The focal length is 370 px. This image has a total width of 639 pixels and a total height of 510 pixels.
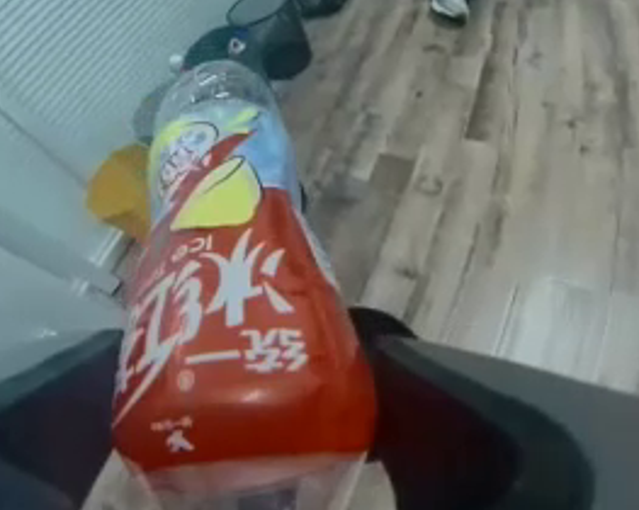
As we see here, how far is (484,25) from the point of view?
1032mm

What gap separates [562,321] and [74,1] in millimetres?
1306

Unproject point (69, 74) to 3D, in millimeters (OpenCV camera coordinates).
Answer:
(-613, -425, 700)

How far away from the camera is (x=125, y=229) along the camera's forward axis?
830 mm

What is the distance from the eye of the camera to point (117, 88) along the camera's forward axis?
0.835 m

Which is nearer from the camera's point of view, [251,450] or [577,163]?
[251,450]

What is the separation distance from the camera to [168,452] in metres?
0.069

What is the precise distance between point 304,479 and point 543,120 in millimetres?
1060

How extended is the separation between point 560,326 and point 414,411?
0.792 m

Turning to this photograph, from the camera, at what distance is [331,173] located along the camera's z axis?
97.9 centimetres

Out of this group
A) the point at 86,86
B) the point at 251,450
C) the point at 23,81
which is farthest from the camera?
the point at 86,86

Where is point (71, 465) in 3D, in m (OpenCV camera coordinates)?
(-0.050, 0.048, 0.066)

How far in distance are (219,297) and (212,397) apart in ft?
0.065

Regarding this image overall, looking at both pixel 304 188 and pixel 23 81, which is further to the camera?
pixel 304 188

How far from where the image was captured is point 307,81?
3.723 ft

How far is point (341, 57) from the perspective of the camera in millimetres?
1140

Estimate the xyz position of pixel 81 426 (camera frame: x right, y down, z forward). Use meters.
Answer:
(-0.049, 0.040, 0.070)

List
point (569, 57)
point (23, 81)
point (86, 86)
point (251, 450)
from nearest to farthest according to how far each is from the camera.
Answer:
1. point (251, 450)
2. point (23, 81)
3. point (86, 86)
4. point (569, 57)

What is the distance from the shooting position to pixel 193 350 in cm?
7.0

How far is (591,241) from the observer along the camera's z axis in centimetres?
74.6

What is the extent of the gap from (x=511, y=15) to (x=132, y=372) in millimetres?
1416

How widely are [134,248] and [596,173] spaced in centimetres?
126.6

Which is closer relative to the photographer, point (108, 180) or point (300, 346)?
point (300, 346)
